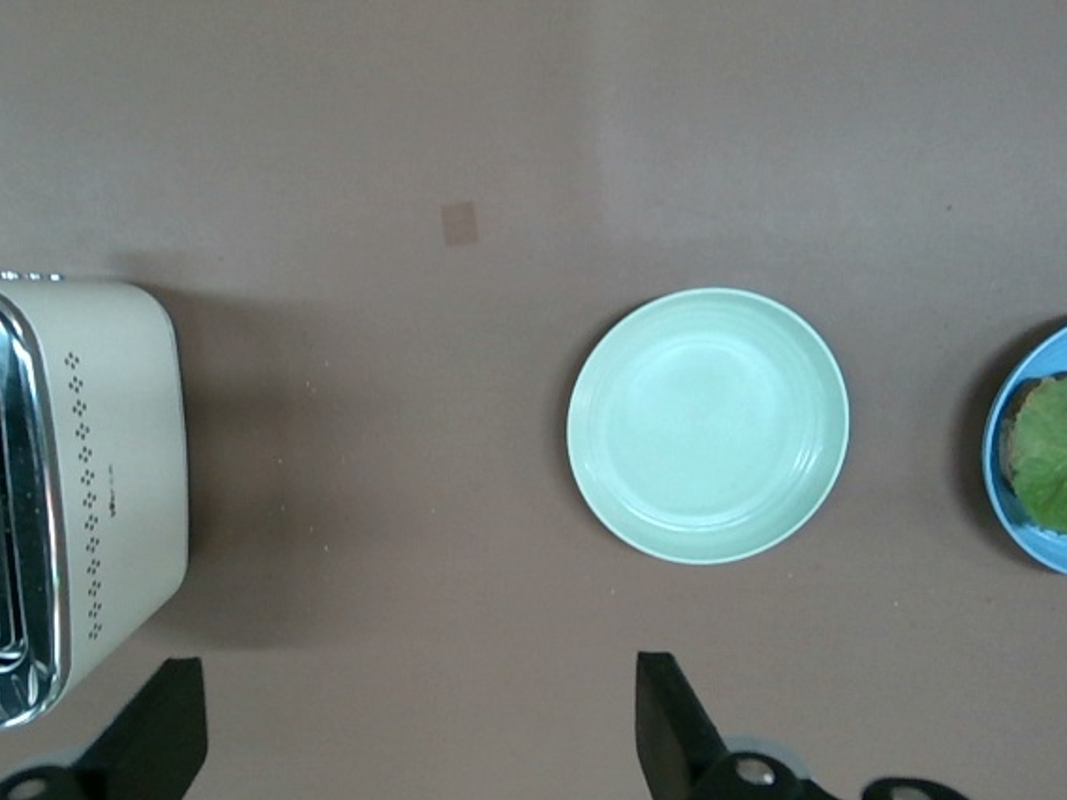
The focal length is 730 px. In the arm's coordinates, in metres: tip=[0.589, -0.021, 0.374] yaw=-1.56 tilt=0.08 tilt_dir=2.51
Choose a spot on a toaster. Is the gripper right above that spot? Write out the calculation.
Toaster: at (27, 501)
Going straight down, the gripper lands at: (482, 401)
Gap right in the picture ≈ -0.229 m
Gap up in the picture ≈ -0.020 m
Picture right, in the arm's axes = (cos(yaw), sin(yaw)) = (cos(-1.56), sin(-1.56)) = (0.011, -1.000)
Picture up, in the arm's axes = (-sin(yaw), cos(yaw)) = (1.000, 0.011)
Move = gap right × picture right + gap up × picture up = -0.229 × (0.011, -1.000) + (-0.020) × (1.000, 0.011) = (-0.023, 0.229) m
New position = tip + move = (0.589, -0.021) + (-0.023, 0.229) = (0.566, 0.208) m
Length of the move = √((-0.023)² + 0.229²) = 0.230 m
Lined up (within 0.02 m)? 0.230 ≥ 0.02, so no
